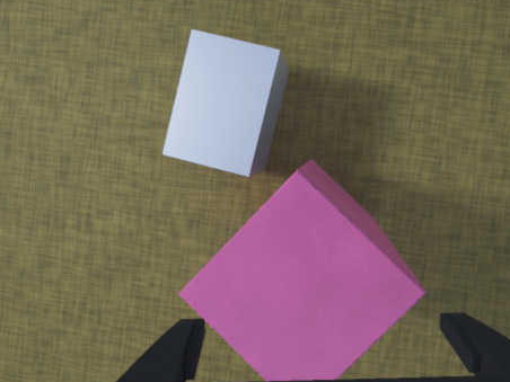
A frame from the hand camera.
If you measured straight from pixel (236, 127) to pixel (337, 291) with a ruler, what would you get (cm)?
14.1 cm

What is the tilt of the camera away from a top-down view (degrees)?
10°

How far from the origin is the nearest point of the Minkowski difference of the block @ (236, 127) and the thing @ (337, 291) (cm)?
2.0 cm

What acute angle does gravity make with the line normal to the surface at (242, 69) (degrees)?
0°

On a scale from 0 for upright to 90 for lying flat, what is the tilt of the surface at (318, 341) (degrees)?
90°

